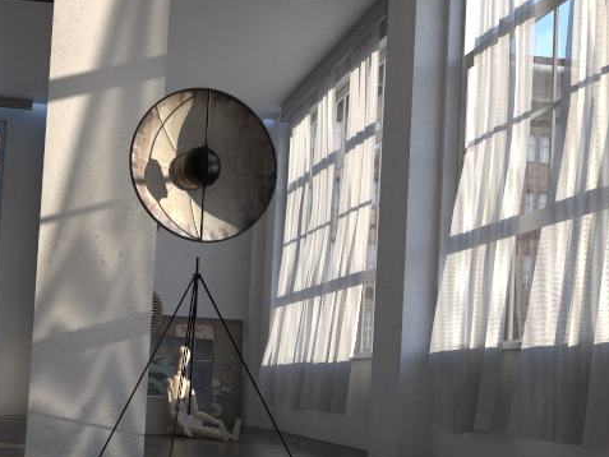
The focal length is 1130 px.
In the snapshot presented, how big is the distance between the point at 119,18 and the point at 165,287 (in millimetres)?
9028

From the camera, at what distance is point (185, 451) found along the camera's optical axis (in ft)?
27.9

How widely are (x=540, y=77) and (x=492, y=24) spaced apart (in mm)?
731

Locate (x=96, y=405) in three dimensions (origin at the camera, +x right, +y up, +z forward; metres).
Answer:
(-1.05, -0.89, 5.60)

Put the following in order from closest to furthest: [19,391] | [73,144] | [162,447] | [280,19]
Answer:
[73,144], [162,447], [280,19], [19,391]

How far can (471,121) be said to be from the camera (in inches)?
323

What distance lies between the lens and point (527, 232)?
7.08 meters

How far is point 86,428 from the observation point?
18.3 feet

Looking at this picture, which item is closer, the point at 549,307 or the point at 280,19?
the point at 549,307

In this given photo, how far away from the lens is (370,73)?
10483 mm

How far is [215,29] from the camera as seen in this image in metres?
11.2

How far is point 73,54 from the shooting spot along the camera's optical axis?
5796mm

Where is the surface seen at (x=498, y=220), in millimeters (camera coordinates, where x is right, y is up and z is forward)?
(1216, 48, 7174)

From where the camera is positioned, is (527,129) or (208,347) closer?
(527,129)

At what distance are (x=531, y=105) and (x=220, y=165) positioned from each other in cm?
263

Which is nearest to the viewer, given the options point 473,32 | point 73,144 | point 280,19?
point 73,144

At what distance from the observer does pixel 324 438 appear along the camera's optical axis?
11.4 meters

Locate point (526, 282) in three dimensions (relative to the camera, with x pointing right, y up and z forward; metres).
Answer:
(1.37, -0.34, 7.03)

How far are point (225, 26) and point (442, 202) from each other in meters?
3.71

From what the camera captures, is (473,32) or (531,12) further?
(473,32)

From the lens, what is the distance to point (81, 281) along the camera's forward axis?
5660mm

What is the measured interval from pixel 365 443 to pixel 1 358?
596 cm

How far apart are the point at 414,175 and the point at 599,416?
3.40 metres
